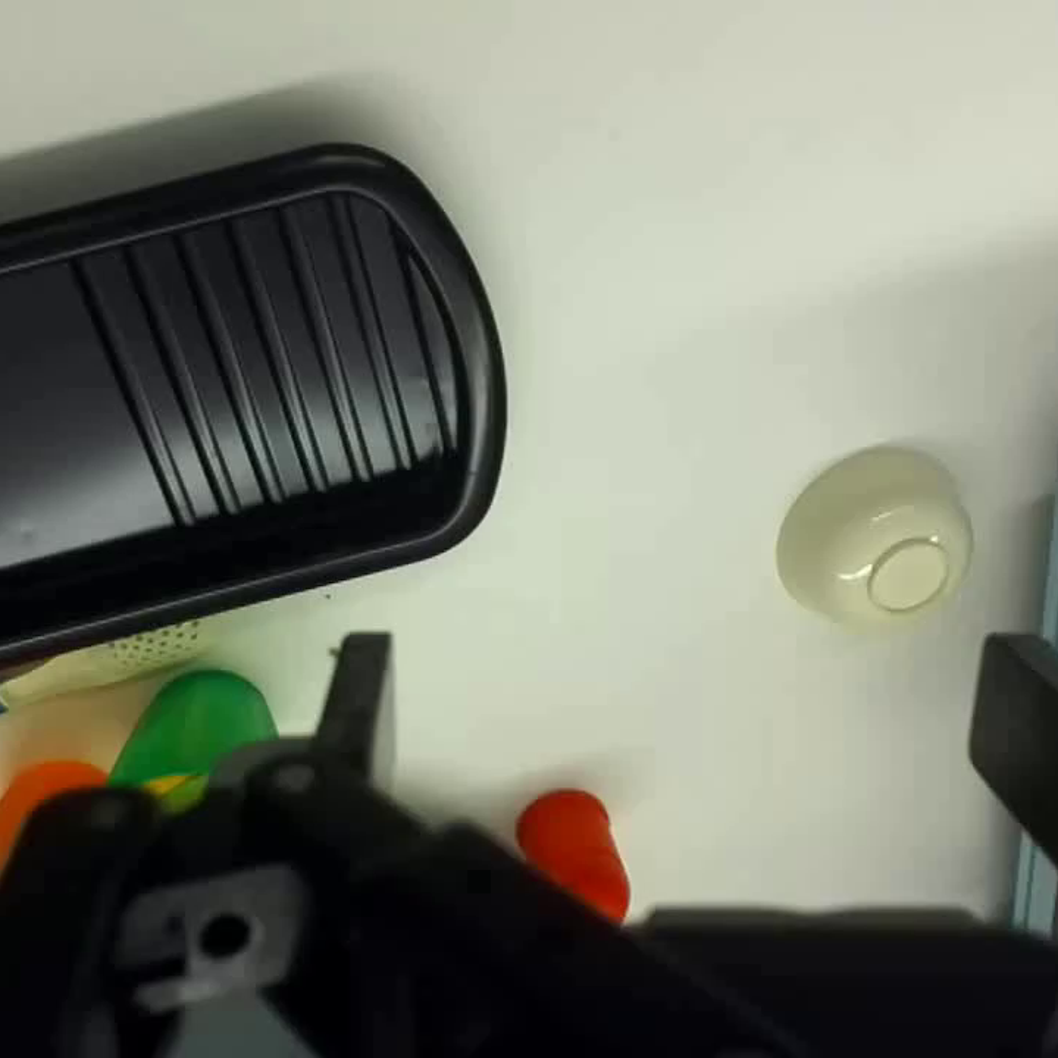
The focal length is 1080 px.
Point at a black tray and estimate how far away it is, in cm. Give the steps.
Pixel: (97, 420)
Edge pixels: (63, 211), (166, 622)
Apparent span = sqrt((166 - 63)^2 + (622 - 211)^2) = 424 px
Actual span ≈ 15.1 cm
Depth = focal length * actual span / apparent span = 1080 * 15.1 / 424 = 38.5 cm
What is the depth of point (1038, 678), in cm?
14.0
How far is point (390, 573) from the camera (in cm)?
44.2
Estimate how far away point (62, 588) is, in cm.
41.6
